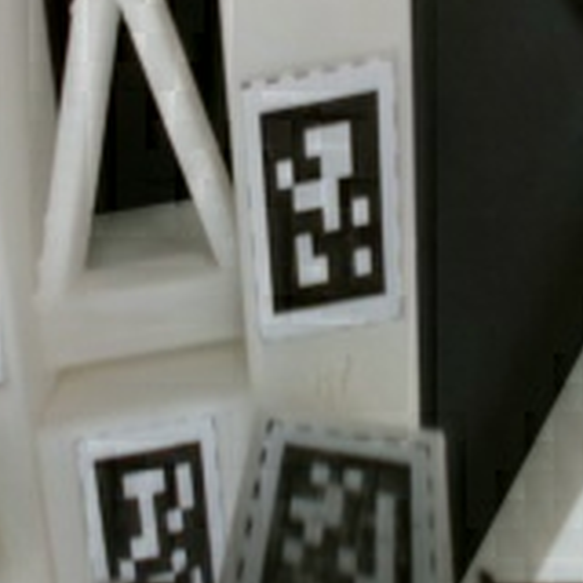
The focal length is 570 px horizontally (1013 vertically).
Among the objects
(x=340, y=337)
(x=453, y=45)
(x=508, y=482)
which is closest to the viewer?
(x=340, y=337)

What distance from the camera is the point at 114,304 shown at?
111 millimetres

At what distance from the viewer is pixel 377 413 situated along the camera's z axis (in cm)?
10.5

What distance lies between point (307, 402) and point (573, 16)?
136 mm

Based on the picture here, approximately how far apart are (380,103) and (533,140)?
0.120 m

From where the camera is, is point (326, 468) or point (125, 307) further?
point (125, 307)

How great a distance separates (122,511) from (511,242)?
147 millimetres

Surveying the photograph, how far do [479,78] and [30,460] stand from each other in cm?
15.1

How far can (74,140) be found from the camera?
108mm

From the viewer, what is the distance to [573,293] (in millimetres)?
204

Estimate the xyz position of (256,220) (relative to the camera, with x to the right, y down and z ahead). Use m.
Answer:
(-0.006, -0.007, 0.100)

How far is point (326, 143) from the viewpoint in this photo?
0.097m

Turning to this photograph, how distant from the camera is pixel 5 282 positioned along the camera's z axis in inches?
4.05

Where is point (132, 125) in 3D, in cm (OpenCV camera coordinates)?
(-5.3, -3.1, 19.5)

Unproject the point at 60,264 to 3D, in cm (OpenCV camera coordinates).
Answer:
(-4.4, -0.3, 11.1)

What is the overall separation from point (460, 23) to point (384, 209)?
0.107 m

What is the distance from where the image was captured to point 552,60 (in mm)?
190

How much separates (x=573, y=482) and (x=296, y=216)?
14.1cm

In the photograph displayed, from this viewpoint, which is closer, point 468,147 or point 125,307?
point 125,307

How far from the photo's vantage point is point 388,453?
0.257 feet

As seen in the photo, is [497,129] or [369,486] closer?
[369,486]

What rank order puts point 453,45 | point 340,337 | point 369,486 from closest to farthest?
point 369,486 → point 340,337 → point 453,45

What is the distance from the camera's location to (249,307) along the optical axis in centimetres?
10.2
